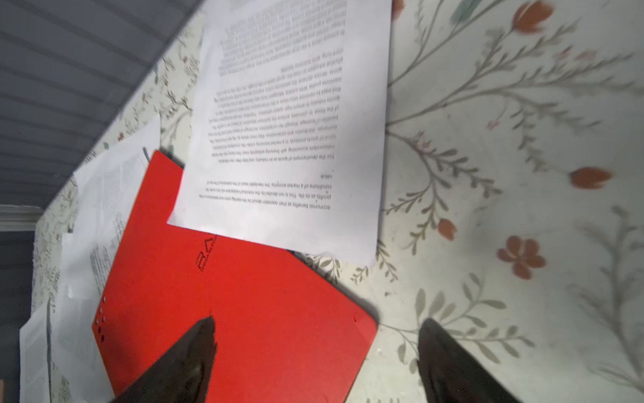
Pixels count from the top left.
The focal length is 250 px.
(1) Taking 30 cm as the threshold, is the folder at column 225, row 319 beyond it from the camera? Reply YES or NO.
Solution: NO.
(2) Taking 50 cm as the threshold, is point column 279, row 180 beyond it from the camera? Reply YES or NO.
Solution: NO.
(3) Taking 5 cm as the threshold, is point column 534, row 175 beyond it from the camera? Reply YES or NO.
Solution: YES.
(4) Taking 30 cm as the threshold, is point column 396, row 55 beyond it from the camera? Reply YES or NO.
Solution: NO.
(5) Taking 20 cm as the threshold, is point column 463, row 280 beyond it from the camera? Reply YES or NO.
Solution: NO.
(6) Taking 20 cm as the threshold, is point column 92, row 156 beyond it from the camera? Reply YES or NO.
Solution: YES.
